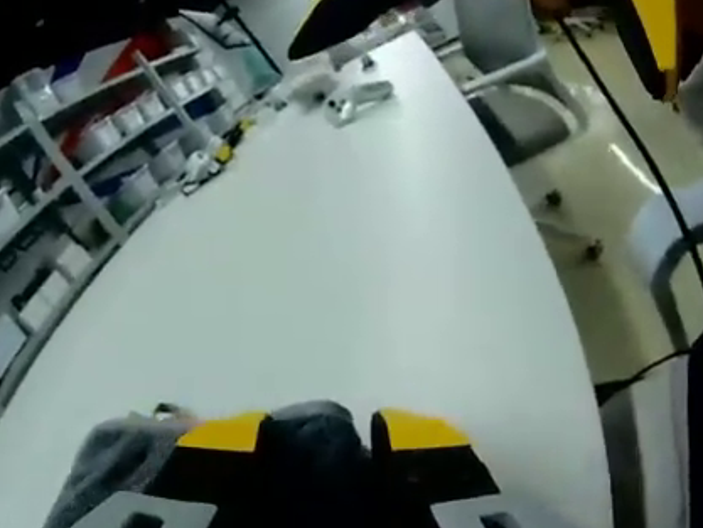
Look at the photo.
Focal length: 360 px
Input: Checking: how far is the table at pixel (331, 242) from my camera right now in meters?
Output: ~0.305 m
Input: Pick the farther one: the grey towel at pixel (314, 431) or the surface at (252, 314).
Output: the surface at (252, 314)
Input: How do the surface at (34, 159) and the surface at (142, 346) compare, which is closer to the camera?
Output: the surface at (142, 346)
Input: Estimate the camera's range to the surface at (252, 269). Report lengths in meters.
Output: ~0.350 m
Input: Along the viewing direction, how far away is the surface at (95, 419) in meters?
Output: ~0.290 m
